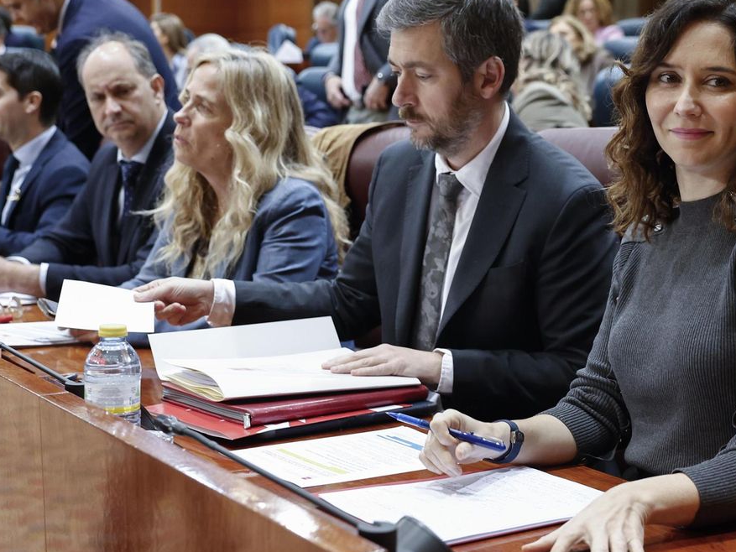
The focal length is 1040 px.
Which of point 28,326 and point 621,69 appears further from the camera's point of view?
point 28,326

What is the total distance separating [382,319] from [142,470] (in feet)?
3.35

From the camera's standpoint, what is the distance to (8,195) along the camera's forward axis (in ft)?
12.3

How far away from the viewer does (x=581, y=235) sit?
5.75 feet

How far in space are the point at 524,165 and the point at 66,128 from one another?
2.50 metres

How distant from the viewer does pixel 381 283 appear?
78.2 inches

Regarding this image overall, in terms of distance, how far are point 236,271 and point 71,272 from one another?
0.60 metres

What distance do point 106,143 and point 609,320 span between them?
90.4 inches

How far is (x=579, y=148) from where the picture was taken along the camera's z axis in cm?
211

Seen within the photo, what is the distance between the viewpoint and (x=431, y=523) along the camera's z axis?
1.08 m

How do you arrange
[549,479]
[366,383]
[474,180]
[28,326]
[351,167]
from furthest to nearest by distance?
1. [351,167]
2. [28,326]
3. [474,180]
4. [366,383]
5. [549,479]

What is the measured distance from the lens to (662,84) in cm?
140

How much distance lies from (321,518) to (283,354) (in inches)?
34.9

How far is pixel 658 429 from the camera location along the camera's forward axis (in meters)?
1.35

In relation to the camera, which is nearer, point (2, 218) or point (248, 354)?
point (248, 354)

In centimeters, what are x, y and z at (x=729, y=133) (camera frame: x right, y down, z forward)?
(47, -18, 134)

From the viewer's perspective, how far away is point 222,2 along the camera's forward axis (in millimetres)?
11008

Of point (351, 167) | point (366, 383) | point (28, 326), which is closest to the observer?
point (366, 383)

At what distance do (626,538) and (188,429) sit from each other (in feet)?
1.55

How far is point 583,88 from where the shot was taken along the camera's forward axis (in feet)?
14.5

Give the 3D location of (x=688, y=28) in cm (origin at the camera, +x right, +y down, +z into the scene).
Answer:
(42, -33, 136)

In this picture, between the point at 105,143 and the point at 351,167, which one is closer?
the point at 351,167

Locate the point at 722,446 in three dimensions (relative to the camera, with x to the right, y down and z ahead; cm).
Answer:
(44, 21, 128)
